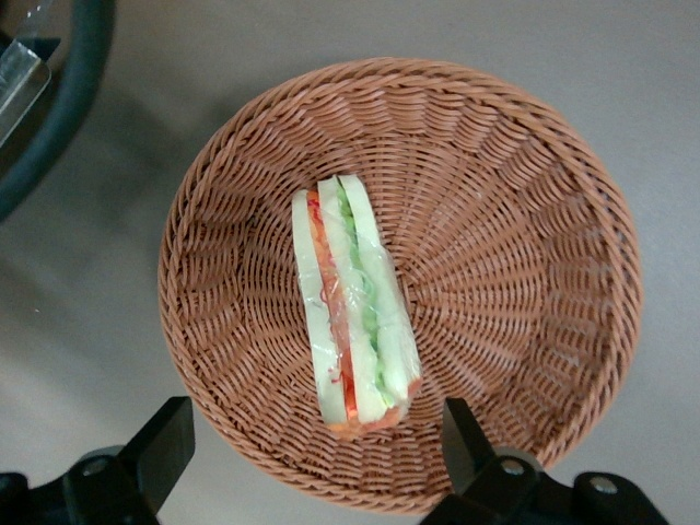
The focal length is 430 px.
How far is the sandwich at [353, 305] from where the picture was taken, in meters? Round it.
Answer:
Its depth is about 0.22 meters.
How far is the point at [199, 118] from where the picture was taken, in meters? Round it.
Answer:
Its depth is about 0.30 meters.
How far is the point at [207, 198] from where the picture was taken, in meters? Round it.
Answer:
Its depth is about 0.26 meters.
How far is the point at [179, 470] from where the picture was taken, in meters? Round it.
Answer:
Its depth is about 0.14 meters.
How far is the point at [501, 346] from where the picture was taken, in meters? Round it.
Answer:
Its depth is about 0.29 meters.
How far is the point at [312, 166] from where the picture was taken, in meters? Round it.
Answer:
Its depth is about 0.28 meters.
